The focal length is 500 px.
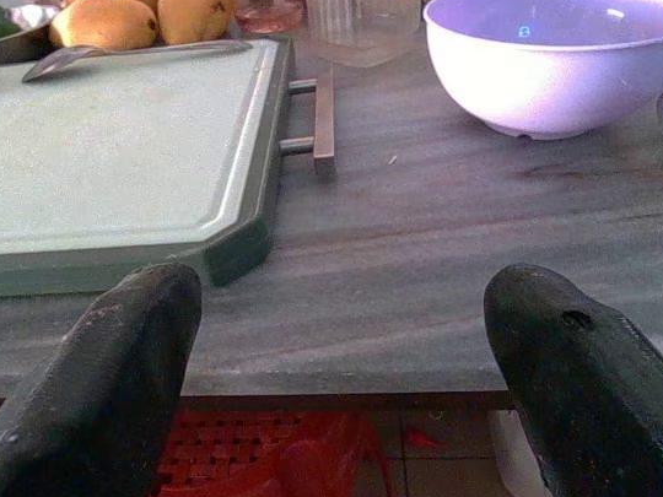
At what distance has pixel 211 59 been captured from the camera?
1.264 feet

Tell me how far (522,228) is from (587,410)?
169 millimetres

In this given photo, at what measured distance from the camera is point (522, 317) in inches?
3.39

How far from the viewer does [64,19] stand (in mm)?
451

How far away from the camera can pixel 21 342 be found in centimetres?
19.6

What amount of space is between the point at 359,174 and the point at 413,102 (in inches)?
3.77

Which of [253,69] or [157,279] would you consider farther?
[253,69]

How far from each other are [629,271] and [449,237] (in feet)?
0.232

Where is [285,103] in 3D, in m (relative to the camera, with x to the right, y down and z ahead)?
(-0.030, -0.094, 0.326)

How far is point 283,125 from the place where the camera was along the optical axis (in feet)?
0.987

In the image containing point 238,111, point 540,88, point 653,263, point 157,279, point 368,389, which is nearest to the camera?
point 157,279

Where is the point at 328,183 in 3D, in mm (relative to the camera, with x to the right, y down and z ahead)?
(-2, -35, 268)

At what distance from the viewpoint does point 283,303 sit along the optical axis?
201 millimetres

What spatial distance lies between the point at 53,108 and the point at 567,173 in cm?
32.6

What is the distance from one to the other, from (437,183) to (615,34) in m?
0.150

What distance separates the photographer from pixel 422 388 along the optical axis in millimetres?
179

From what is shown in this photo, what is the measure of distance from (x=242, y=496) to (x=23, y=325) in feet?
0.919

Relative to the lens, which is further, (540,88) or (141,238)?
(540,88)

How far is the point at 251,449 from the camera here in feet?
1.434

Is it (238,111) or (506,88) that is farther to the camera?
(238,111)

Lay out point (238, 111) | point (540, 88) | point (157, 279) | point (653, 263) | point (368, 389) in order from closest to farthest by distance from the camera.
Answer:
1. point (157, 279)
2. point (368, 389)
3. point (653, 263)
4. point (540, 88)
5. point (238, 111)

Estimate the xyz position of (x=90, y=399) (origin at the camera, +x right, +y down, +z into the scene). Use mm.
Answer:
(-29, 18, 59)

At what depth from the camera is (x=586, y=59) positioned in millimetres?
223
